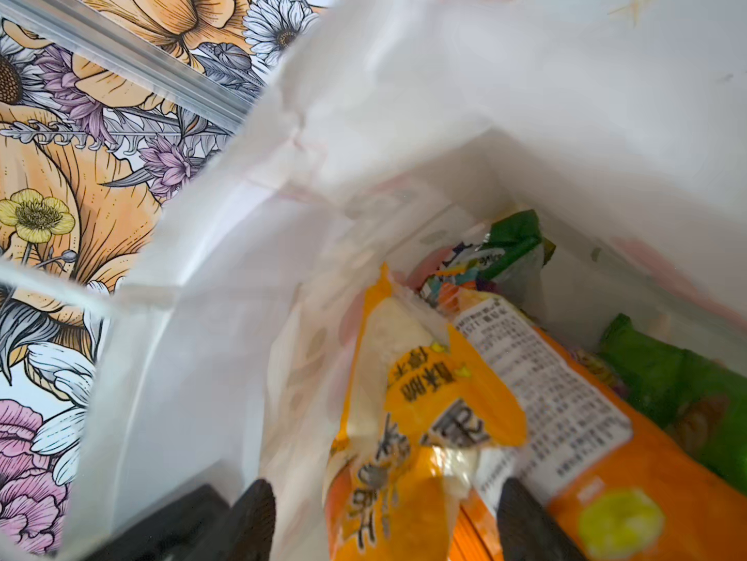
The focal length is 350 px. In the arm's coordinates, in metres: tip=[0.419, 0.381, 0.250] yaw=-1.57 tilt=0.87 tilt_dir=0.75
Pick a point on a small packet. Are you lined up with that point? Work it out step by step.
Small packet: at (430, 405)
Spot straight below the gripper: (383, 498)
Offset right in the image ~ 0.015 m
Offset up in the image ~ 0.024 m
Image right, in the arm's axes = (cos(yaw), sin(yaw)) = (cos(-1.57), sin(-1.57)) = (0.001, -1.000)
Image up, in the arm's axes = (-sin(yaw), cos(yaw)) = (1.000, 0.001)
Move = offset right * image right + offset up * image up = 0.015 * (0.001, -1.000) + 0.024 * (1.000, 0.001) = (0.024, -0.015) m
New position = tip + move = (0.419, 0.381) + (0.024, -0.015) = (0.443, 0.366) m
Length of the move = sqrt(0.024**2 + (-0.015)**2) = 0.028 m
Lined up (within 0.02 m)? 0.028 >= 0.02, so no
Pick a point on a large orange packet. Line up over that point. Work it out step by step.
Large orange packet: at (671, 532)
Spot straight below the gripper: (383, 498)
Offset right in the image ~ 0.062 m
Offset up in the image ~ 0.002 m
Image right, in the arm's axes = (cos(yaw), sin(yaw)) = (cos(-1.57), sin(-1.57)) = (0.001, -1.000)
Image up, in the arm's axes = (-sin(yaw), cos(yaw)) = (1.000, 0.001)
Move = offset right * image right + offset up * image up = 0.062 * (0.001, -1.000) + 0.002 * (1.000, 0.001) = (0.002, -0.062) m
New position = tip + move = (0.419, 0.381) + (0.002, -0.062) = (0.421, 0.319) m
Length of the move = sqrt(0.002**2 + (-0.062)**2) = 0.062 m
Lined up to begin with (within 0.02 m)? 0.062 >= 0.02, so no
